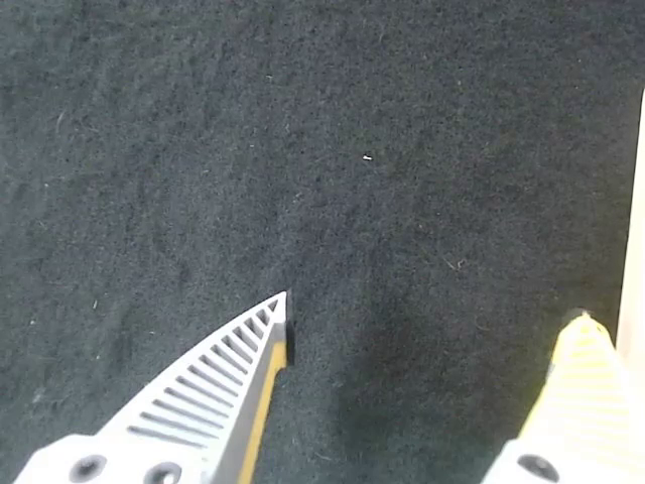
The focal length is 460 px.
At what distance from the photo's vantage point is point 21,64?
198 millimetres

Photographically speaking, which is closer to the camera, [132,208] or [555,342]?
[555,342]

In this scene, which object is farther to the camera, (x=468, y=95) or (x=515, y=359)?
(x=468, y=95)

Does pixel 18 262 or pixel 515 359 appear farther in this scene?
pixel 18 262

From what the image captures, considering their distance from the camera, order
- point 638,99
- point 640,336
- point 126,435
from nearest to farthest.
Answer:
1. point 126,435
2. point 640,336
3. point 638,99

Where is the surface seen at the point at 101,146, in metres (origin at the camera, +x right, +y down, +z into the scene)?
(-0.083, -0.035, 0.182)

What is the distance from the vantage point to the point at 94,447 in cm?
7.7

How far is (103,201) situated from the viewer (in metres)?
0.175

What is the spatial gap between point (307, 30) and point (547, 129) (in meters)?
0.099

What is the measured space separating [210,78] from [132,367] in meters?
0.113

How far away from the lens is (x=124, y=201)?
17.4cm

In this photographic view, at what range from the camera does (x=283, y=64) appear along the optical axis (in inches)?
7.17

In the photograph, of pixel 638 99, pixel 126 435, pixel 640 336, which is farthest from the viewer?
pixel 638 99

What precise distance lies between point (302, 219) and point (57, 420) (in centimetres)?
10.7

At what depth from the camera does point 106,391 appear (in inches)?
6.09

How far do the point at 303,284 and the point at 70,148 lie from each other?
110 mm

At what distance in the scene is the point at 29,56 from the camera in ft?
0.653

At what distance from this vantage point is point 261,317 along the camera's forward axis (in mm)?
123

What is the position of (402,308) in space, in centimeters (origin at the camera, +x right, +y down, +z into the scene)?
(3.0, 2.4, 15.0)

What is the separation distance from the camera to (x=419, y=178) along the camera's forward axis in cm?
16.2

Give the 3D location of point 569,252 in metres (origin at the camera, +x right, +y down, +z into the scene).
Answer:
(0.084, 0.005, 0.149)

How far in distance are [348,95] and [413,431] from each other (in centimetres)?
11.9

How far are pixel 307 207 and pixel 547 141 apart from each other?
8.6 centimetres
